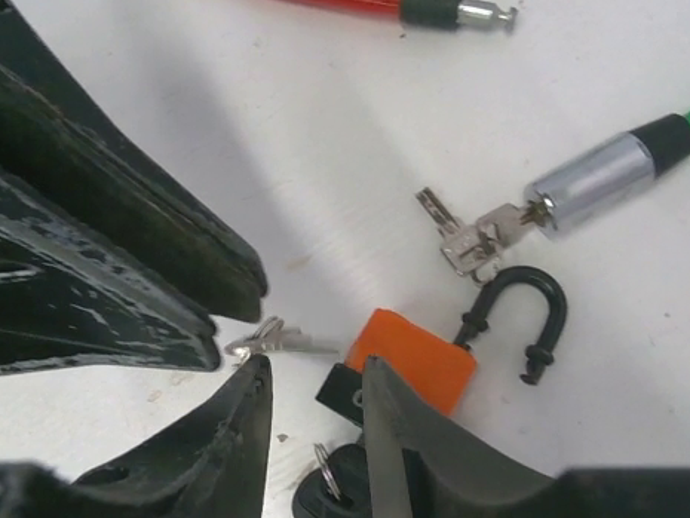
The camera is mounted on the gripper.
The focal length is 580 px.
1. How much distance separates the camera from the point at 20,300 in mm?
118 mm
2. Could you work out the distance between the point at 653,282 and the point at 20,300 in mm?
202 mm
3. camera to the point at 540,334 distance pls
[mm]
209 mm
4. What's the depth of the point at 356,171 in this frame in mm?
252 mm
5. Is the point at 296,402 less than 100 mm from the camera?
nope
